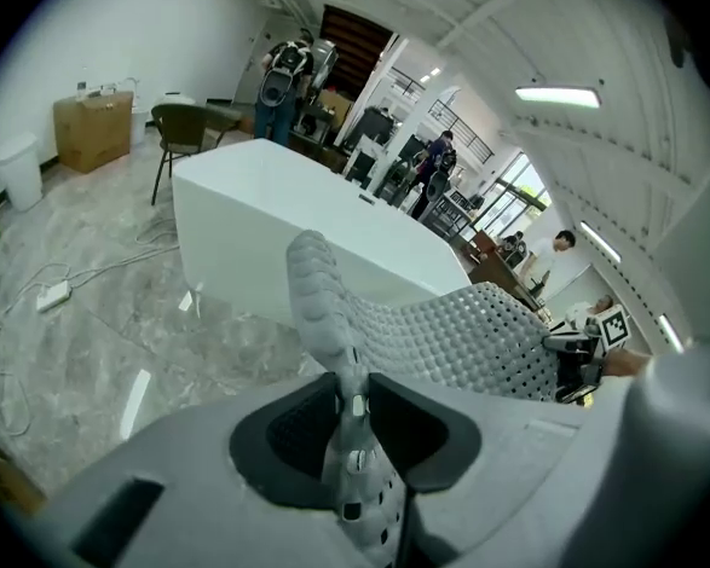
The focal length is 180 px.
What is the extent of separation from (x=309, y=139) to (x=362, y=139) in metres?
0.826

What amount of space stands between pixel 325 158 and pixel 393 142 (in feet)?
3.895

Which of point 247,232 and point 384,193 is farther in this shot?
point 384,193

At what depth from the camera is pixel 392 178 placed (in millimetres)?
3415

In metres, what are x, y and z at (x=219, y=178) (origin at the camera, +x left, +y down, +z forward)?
(0.437, -0.345, 0.460)

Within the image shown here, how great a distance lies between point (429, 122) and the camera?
5.580m

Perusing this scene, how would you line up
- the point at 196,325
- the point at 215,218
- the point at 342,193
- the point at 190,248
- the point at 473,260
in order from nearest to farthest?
the point at 215,218 < the point at 190,248 < the point at 196,325 < the point at 342,193 < the point at 473,260

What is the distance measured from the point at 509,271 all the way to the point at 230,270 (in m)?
2.116

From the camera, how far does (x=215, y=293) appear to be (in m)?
0.732

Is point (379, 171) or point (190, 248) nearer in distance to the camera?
point (190, 248)

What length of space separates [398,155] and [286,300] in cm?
329.6

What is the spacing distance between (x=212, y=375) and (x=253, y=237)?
57.4 cm

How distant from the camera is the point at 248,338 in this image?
74.5cm

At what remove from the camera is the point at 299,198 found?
631mm

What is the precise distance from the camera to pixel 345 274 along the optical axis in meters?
0.617

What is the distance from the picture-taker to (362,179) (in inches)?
104.37

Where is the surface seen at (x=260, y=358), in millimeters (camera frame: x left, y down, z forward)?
(417, 331, 722)

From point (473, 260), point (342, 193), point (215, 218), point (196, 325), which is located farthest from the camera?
point (473, 260)

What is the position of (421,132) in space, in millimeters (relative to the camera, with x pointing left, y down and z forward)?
(-2700, -6120, 5880)

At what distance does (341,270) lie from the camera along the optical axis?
23.74 inches

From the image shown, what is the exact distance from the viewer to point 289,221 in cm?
48.7

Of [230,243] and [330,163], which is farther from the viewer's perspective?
[330,163]

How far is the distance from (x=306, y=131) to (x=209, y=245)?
328.7cm
